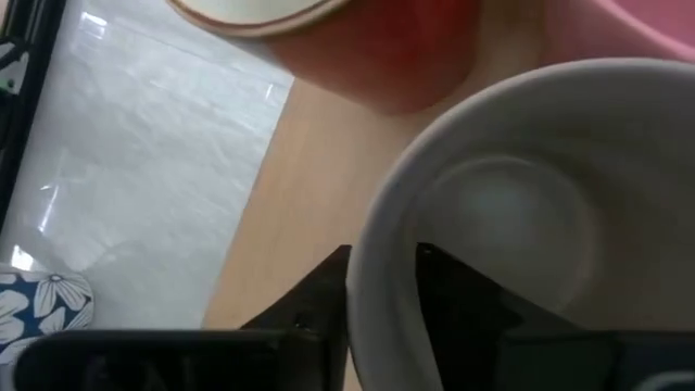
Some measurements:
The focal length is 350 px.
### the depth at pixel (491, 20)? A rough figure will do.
7 in.

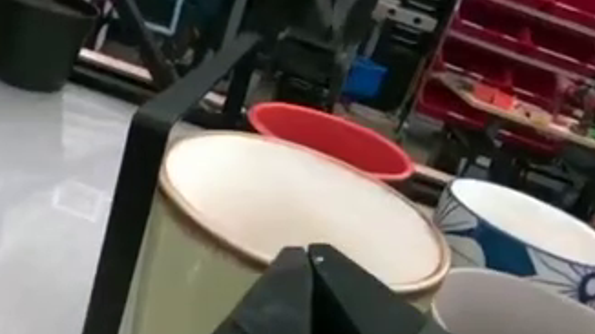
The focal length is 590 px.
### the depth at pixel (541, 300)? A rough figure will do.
10 in.

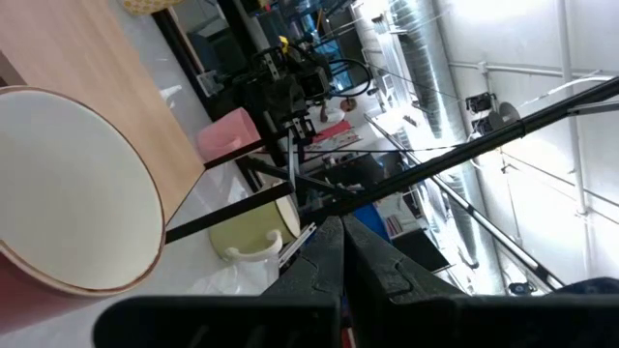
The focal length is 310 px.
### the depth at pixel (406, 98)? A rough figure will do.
183 in.

